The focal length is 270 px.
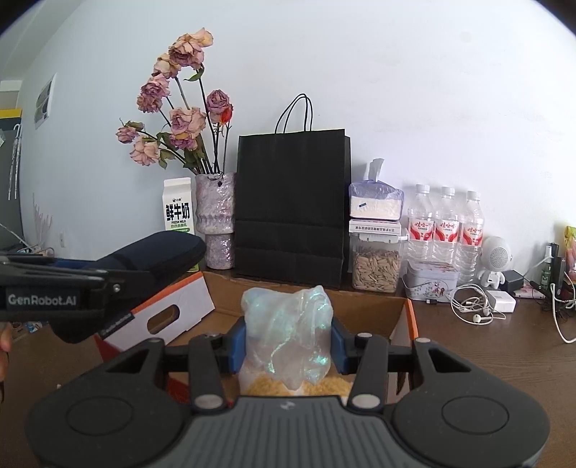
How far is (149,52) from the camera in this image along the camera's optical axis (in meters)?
0.690

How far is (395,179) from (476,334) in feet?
1.263

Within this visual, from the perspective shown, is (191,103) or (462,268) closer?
(462,268)

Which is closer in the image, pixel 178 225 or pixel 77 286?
pixel 77 286

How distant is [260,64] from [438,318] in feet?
2.454

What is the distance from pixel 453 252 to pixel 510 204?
21.3 cm

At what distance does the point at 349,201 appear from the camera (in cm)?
52.7

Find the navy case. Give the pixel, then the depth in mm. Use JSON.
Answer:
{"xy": [151, 254], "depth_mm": 178}

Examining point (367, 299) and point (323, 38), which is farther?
point (323, 38)

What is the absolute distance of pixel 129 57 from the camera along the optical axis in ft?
2.374

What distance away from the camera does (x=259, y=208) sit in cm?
59.3

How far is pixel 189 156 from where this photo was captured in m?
0.599

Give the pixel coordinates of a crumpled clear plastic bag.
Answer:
[288, 331]

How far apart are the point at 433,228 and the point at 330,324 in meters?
0.514

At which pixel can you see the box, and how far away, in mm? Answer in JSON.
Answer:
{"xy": [360, 310], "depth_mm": 361}

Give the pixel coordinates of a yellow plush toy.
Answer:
(327, 388)

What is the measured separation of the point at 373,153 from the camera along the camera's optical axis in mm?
572

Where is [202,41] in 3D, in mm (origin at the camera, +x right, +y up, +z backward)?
(-159, 404, -353)

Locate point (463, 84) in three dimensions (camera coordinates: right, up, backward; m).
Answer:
(0.423, 0.425, -0.437)

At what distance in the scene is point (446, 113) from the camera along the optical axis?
47.9 centimetres

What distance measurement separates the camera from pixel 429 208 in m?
0.534
